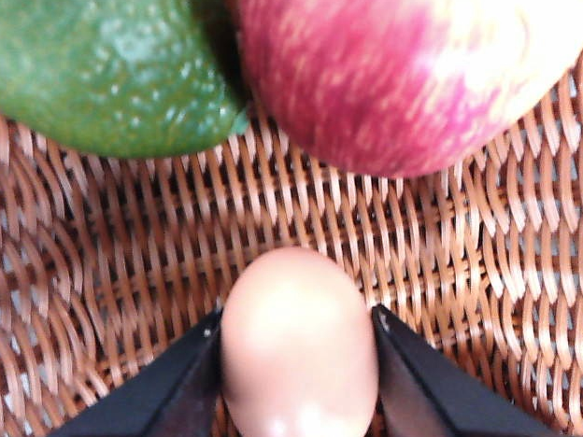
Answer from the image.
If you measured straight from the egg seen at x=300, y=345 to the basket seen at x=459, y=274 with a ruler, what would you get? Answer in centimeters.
7.0cm
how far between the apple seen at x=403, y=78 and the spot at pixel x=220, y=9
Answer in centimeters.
5.1cm
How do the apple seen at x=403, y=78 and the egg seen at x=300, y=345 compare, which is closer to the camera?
the apple
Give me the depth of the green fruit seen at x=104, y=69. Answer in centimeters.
8.5cm
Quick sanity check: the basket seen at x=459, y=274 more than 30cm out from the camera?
no
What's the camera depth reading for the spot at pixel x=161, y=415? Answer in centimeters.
7.6cm
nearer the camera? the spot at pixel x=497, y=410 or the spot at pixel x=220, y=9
the spot at pixel x=497, y=410
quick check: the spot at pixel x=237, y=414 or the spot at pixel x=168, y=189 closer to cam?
the spot at pixel x=237, y=414
